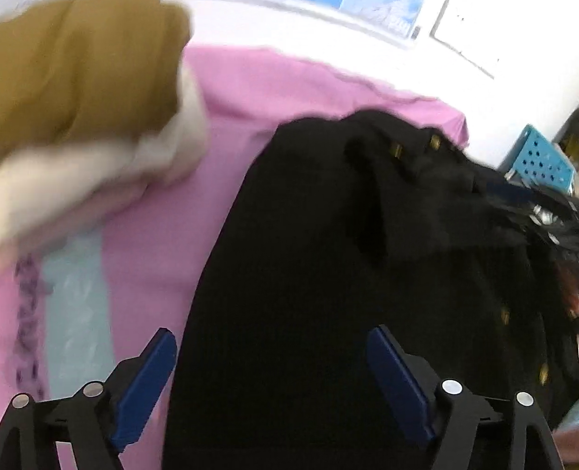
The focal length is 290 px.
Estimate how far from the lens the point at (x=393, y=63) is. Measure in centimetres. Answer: About 40.8 centimetres
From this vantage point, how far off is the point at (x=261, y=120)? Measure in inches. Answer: About 14.1 inches
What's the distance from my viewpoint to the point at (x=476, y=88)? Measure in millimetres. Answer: About 485 millimetres
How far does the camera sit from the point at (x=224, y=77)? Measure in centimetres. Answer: About 29.9 centimetres
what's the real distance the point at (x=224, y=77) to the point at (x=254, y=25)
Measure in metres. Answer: About 0.094 metres
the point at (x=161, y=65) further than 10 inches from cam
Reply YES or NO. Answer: NO
